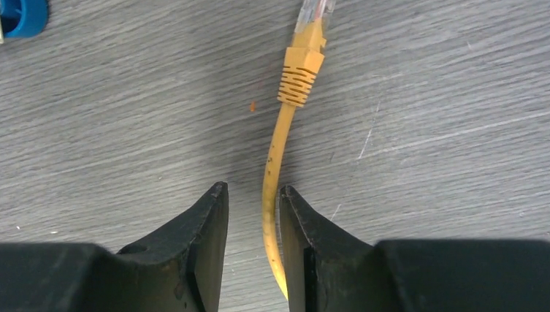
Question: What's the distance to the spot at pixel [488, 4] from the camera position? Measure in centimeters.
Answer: Looks like 13 centimeters.

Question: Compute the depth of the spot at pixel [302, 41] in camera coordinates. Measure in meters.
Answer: 0.13 meters, roughly.

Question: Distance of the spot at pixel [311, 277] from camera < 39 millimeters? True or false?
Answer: false

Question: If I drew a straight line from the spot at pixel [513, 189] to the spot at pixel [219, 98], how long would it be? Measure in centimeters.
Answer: 14 centimeters or so.

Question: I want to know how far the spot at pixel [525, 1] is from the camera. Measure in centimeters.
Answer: Depth: 13 centimeters.

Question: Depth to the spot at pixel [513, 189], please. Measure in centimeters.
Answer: Roughly 15 centimeters.

